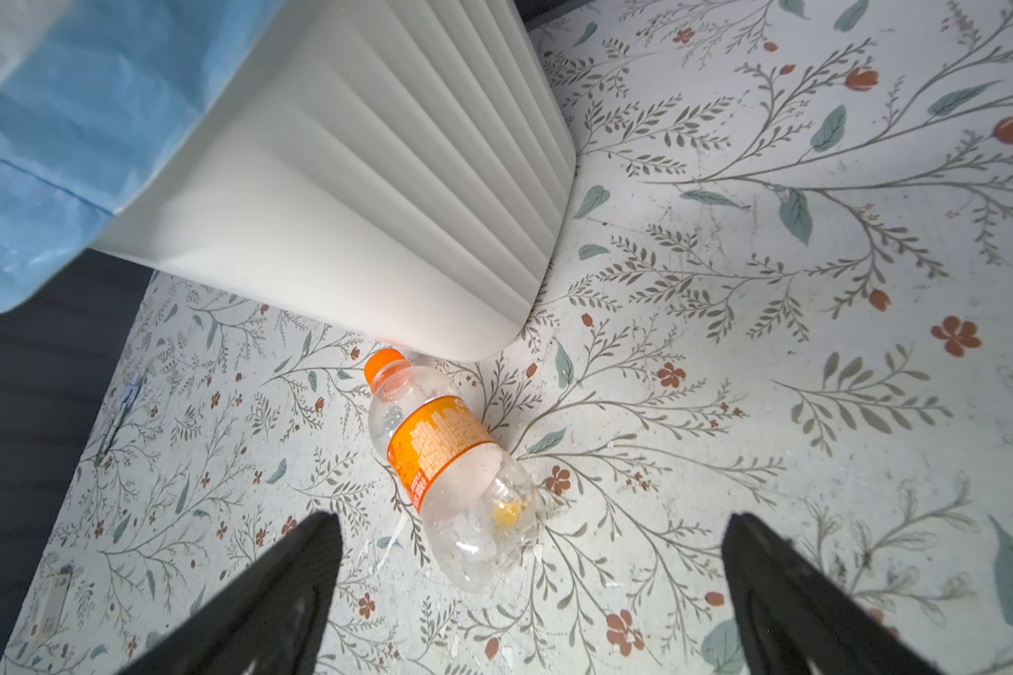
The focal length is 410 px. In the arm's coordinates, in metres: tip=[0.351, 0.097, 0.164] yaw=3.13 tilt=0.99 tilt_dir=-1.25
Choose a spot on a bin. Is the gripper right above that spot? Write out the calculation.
Bin: pixel (360, 165)
Where the gripper would land: (656, 518)
Error right in the picture ≈ -0.056 m
Error up in the picture ≈ 0.109 m
Picture right, in the arm's axes = (cos(yaw), sin(yaw)) = (cos(3.13), sin(3.13)) = (-1.000, 0.012)
Picture up, in the arm's axes = (-sin(yaw), cos(yaw)) = (-0.012, -1.000)
Move = error right × picture right + error up × picture up = -0.056 × (-1.000, 0.012) + 0.109 × (-0.012, -1.000) = (0.055, -0.110) m
Target = tip + move = (0.351, 0.097) + (0.055, -0.110) = (0.406, -0.013) m
Length of the move = √(0.055² + (-0.110)²) = 0.123 m
Lined up (within 0.02 m)? 0.123 ≥ 0.02, so no
